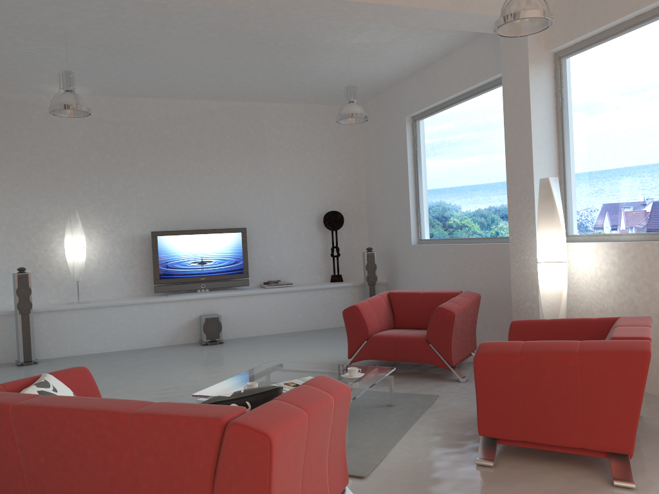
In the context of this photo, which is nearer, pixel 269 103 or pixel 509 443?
pixel 509 443

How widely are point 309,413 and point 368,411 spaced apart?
7.28 feet

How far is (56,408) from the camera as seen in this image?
7.41ft

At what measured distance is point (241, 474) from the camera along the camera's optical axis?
2.01m

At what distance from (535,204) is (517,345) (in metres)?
2.43

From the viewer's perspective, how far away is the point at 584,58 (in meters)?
5.12

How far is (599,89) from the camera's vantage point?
4.98 m

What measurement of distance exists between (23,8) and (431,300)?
15.3ft

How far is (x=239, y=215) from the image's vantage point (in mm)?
8716

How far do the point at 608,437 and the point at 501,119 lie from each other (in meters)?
4.04

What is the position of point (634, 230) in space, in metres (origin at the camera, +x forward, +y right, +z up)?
(4.72, 2.52, 0.14)

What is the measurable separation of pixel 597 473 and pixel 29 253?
729 centimetres

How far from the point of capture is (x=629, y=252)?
462 centimetres

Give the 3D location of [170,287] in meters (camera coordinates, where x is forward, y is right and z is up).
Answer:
(8.12, -2.27, -0.58)

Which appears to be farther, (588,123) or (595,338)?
(588,123)

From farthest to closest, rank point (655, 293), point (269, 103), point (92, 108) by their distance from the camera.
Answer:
point (269, 103)
point (92, 108)
point (655, 293)

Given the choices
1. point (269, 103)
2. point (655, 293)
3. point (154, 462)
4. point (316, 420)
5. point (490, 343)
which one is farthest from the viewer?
point (269, 103)

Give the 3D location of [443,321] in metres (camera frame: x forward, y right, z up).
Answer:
(5.16, 1.03, -0.67)

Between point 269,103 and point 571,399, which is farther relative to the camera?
point 269,103

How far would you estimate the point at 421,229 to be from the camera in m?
8.02

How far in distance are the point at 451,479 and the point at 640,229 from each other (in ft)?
9.22

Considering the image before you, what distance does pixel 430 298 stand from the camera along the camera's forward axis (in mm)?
5943

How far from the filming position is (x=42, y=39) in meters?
5.76
